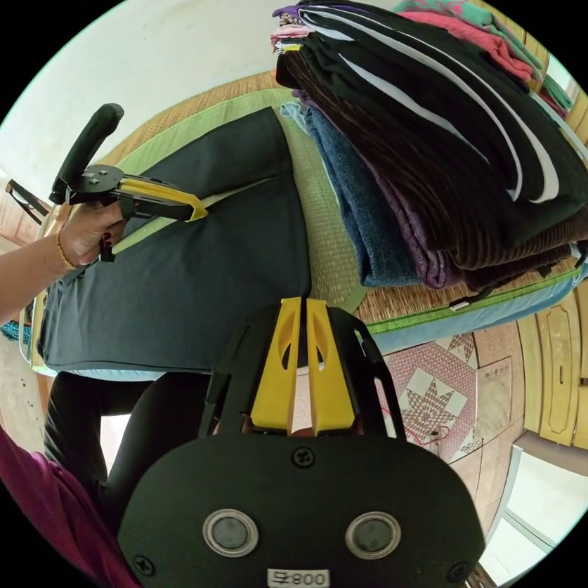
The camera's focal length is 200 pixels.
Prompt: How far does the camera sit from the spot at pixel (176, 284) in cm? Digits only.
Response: 31.6

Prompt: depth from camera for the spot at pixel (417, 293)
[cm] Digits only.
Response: 25.1

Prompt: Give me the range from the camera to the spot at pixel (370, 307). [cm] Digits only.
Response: 25.9

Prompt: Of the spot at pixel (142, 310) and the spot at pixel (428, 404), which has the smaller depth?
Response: spot at pixel (142, 310)

